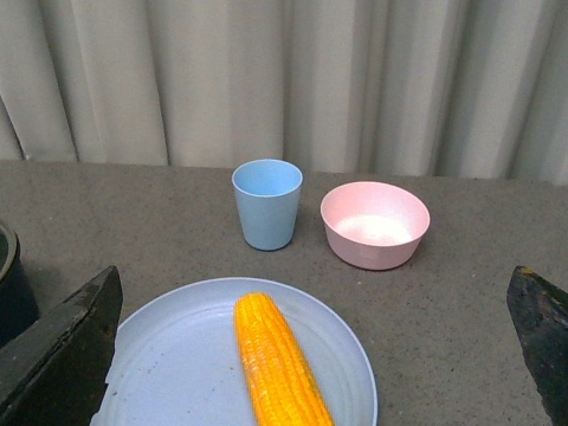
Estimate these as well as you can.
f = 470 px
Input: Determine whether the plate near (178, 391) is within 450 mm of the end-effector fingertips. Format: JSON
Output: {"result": true}
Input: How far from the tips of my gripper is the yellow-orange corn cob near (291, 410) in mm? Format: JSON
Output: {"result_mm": 258}
